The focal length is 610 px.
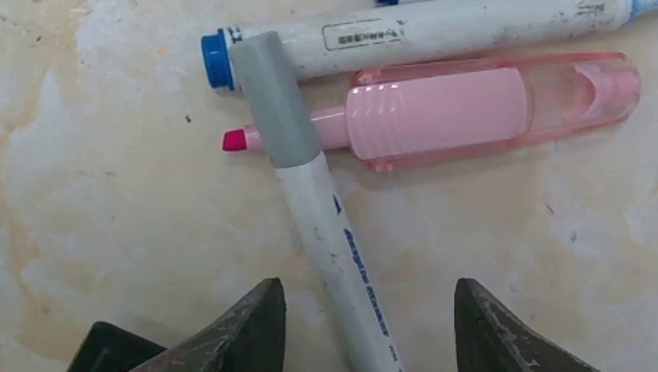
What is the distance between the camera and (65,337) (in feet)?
0.533

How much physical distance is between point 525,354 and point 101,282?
0.371 feet

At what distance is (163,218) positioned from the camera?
0.163 m

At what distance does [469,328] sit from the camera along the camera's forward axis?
120 millimetres

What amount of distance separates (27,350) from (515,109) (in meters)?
0.141

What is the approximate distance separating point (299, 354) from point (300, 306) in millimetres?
14

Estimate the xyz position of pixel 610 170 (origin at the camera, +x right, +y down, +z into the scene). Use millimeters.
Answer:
(86, -5, 180)

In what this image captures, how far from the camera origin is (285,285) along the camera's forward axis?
17.0cm

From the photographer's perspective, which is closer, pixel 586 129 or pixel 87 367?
pixel 87 367

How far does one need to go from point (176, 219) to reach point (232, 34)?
0.050m

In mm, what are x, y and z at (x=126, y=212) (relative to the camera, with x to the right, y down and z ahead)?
(-51, 7, 162)

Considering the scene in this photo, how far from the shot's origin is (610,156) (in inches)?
7.08

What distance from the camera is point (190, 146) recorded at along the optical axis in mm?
163

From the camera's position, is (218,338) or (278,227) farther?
(278,227)

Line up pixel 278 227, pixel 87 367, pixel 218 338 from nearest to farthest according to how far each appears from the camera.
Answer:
pixel 218 338, pixel 87 367, pixel 278 227

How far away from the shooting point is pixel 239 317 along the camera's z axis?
11.5cm

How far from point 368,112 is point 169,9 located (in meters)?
0.056

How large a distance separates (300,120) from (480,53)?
0.056 meters

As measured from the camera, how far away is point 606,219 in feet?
0.596

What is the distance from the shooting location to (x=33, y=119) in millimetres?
157

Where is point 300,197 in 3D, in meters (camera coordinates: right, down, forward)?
(-0.006, 0.003, 0.149)

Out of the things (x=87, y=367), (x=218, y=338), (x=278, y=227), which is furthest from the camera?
(x=278, y=227)
